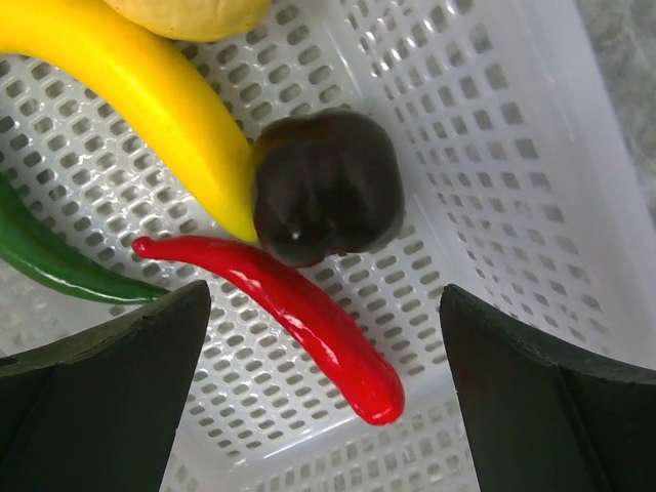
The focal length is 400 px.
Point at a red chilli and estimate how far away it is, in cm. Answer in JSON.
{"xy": [313, 318], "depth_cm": 18.9}
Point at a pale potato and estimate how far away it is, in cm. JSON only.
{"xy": [176, 19], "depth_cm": 13.1}
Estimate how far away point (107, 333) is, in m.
0.095
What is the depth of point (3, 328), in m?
0.188
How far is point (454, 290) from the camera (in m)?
0.135
